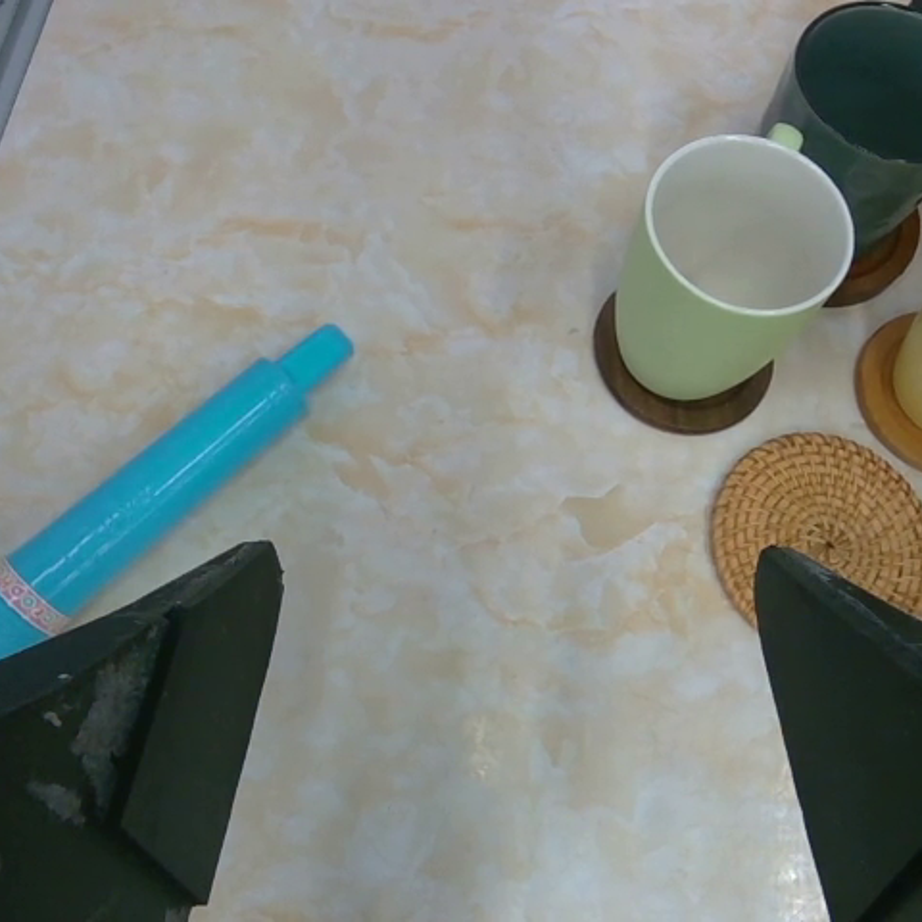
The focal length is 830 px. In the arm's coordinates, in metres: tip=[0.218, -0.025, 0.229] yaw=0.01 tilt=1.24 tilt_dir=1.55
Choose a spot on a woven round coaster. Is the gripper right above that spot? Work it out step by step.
Woven round coaster: at (817, 498)
Spot straight below the gripper: (469, 692)
Offset right in the image: about 0.161 m
Offset up in the image: about 0.088 m
Image right, in the arm's axes = (cos(yaw), sin(yaw)) = (cos(0.01), sin(0.01)) = (1.000, 0.010)
Image up, in the arm's axes = (-sin(yaw), cos(yaw)) = (-0.010, 1.000)
Move = offset right * image right + offset up * image up = 0.161 * (1.000, 0.010) + 0.088 * (-0.010, 1.000) = (0.160, 0.090) m
Goal = tip + move = (0.218, -0.025) + (0.160, 0.090) = (0.378, 0.065) m
Length of the move = sqrt(0.160^2 + 0.090^2) = 0.184 m
Lined up (within 0.02 m)? 0.184 >= 0.02, so no
